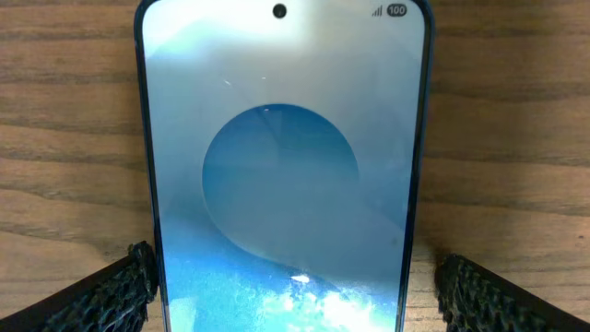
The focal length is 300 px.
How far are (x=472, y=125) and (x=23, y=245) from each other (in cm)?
14.8

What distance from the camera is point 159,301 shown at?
0.101m

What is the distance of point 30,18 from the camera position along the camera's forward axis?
3.31 inches

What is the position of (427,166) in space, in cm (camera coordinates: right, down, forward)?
(3.8, 0.0, 8.8)

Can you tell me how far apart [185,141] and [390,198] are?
5.8 cm

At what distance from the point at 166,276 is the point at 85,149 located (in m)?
0.046

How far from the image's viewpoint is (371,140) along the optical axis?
80 millimetres

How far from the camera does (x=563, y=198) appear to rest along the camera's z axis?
3.48 inches

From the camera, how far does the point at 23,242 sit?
0.099 metres

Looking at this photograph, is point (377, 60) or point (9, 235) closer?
point (377, 60)

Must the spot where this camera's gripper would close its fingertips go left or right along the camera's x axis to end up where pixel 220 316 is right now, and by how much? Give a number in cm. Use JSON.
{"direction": "left", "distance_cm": 2.3}

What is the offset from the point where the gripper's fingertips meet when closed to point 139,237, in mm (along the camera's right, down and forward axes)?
(-50, -11, 2)

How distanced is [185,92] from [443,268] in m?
0.093

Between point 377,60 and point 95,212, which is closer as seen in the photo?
point 377,60

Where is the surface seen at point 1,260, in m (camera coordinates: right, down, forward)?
(-0.100, 0.032, 0.101)

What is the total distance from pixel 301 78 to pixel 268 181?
28mm

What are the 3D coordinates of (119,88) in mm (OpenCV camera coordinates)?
(-52, -23, 87)

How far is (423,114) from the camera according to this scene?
3.17 inches

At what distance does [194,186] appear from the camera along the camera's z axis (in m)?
0.083

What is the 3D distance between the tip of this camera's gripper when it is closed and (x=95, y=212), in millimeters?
67

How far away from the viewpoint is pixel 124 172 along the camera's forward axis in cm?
9.3

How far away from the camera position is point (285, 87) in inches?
3.02

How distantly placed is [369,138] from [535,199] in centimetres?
5.6
